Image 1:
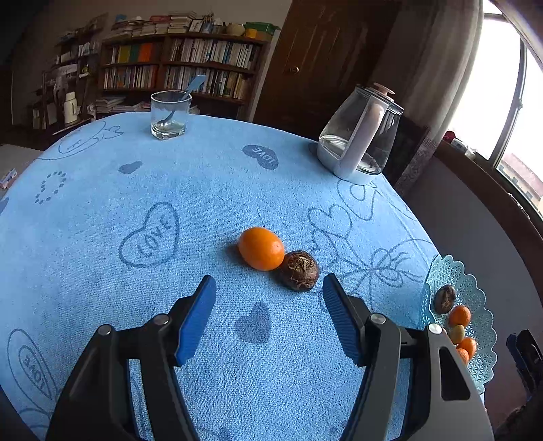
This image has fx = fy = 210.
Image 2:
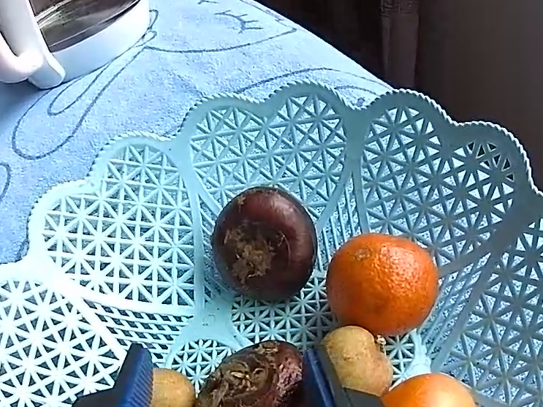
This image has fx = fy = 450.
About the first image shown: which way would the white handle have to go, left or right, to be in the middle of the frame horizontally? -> left
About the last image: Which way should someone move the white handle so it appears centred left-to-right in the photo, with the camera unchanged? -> right
